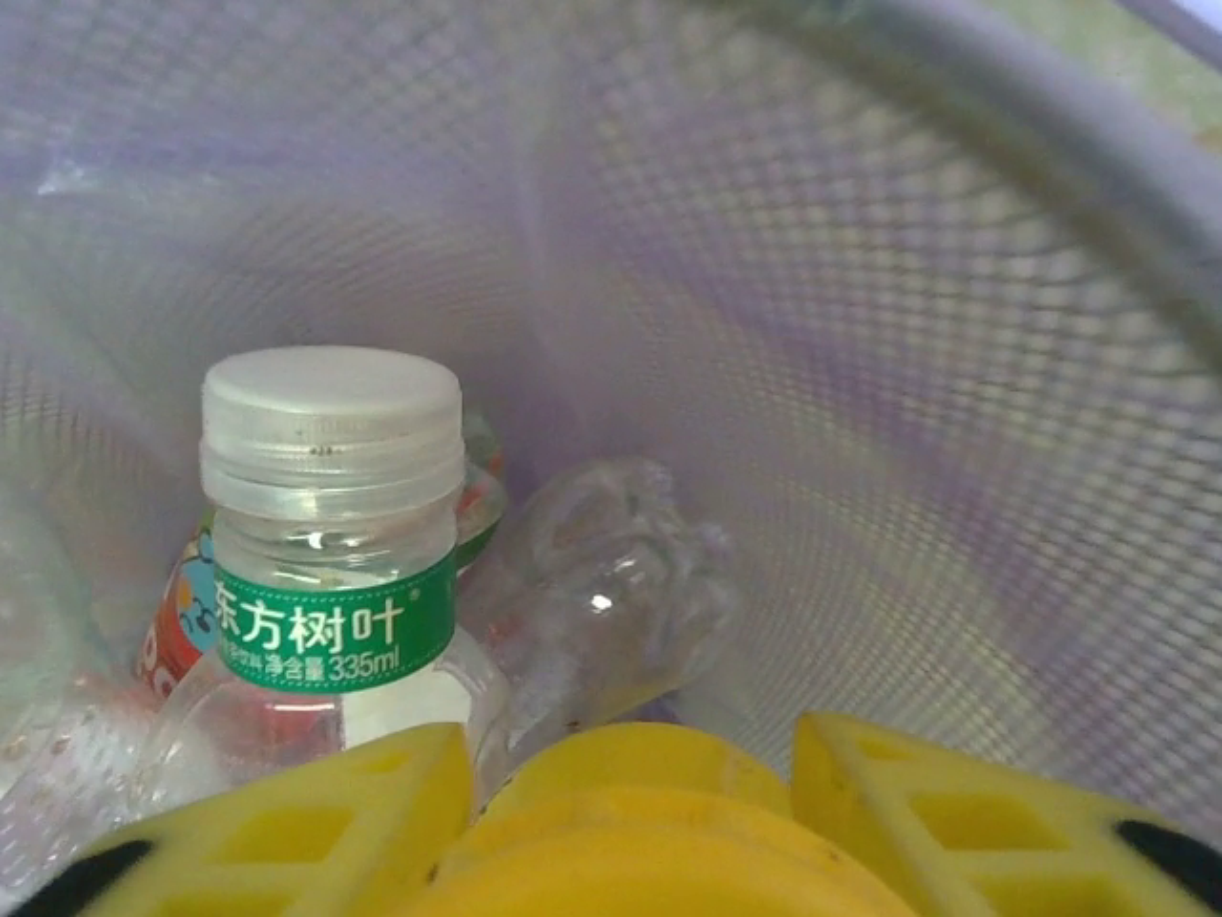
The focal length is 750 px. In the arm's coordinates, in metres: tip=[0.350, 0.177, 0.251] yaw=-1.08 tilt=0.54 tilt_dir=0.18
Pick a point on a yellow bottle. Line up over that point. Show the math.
Yellow bottle: pixel (611, 845)
Going straight down, the gripper lands at: (630, 751)
Error right in the picture ≈ -0.008 m
Error up in the picture ≈ 0.004 m
Picture right, in the arm's axes = (cos(yaw), sin(yaw)) = (cos(-1.08), sin(-1.08)) = (0.471, -0.882)
Picture up, in the arm's axes = (-sin(yaw), cos(yaw)) = (0.882, 0.471)
Move = error right × picture right + error up × picture up = -0.008 × (0.471, -0.882) + 0.004 × (0.882, 0.471) = (0.000, 0.009) m
New position = tip + move = (0.350, 0.177) + (0.000, 0.009) = (0.350, 0.186) m
Distance to move = √(0.000² + 0.009²) = 0.009 m
Lined up already (within 0.02 m)? 0.009 < 0.02, so yes
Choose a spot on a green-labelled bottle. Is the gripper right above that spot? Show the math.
Green-labelled bottle: pixel (335, 574)
Going straight down, the gripper lands at: (630, 751)
Error right in the picture ≈ -0.040 m
Error up in the picture ≈ 0.023 m
Picture right, in the arm's axes = (cos(yaw), sin(yaw)) = (cos(-1.08), sin(-1.08)) = (0.471, -0.882)
Picture up, in the arm's axes = (-sin(yaw), cos(yaw)) = (0.882, 0.471)
Move = error right × picture right + error up × picture up = -0.040 × (0.471, -0.882) + 0.023 × (0.882, 0.471) = (0.001, 0.046) m
New position = tip + move = (0.350, 0.177) + (0.001, 0.046) = (0.351, 0.223) m
Distance to move = √(0.001² + 0.046²) = 0.046 m
Lined up (within 0.02 m)? 0.046 ≥ 0.02, so no
